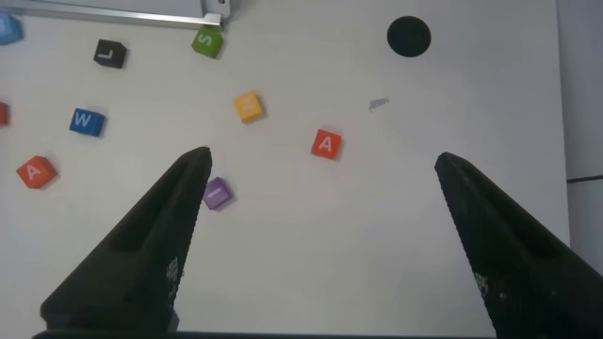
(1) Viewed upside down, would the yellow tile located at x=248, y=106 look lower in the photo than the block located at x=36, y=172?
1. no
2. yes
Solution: 2
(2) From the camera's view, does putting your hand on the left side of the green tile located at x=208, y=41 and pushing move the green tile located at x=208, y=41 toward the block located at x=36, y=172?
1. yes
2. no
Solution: 2
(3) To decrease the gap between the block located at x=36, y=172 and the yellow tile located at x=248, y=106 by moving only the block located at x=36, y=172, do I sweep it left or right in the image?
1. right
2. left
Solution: 1
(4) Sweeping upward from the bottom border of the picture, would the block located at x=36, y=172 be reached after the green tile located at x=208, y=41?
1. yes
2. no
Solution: 2
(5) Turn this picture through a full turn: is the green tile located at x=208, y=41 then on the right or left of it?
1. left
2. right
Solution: 1
